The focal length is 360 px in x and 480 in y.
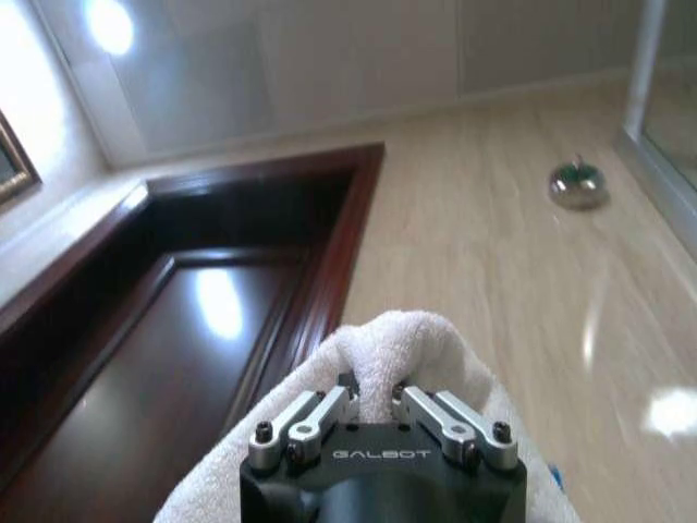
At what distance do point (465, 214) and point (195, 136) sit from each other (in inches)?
42.92

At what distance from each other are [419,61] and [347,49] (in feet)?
0.733

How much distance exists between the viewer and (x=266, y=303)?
0.839 metres

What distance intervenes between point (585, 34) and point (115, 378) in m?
1.329

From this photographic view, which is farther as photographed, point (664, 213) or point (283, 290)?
point (283, 290)

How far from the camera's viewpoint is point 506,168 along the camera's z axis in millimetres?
788

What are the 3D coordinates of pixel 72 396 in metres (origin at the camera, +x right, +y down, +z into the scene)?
(-0.604, 0.213, 0.757)

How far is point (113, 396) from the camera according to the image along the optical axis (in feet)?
2.412

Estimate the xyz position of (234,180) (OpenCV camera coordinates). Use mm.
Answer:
(-348, -189, 1050)

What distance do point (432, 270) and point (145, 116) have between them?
1275mm

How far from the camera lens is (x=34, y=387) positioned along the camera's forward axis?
793mm

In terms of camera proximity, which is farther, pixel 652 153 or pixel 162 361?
pixel 162 361

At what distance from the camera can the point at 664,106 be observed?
0.782m

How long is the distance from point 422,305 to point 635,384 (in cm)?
27.4

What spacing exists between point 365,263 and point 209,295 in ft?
1.515

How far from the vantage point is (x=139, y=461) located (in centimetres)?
61.1

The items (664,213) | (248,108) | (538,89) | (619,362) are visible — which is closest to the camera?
(619,362)

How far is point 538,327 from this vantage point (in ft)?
1.586

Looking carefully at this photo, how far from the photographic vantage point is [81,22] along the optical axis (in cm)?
125.1

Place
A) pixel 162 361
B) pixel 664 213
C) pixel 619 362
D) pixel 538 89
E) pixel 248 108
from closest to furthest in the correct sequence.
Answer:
pixel 619 362
pixel 664 213
pixel 162 361
pixel 538 89
pixel 248 108

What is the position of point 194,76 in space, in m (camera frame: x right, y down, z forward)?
(-0.557, -0.499, 1.246)

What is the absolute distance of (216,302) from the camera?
2.894ft

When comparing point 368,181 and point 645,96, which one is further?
point 368,181
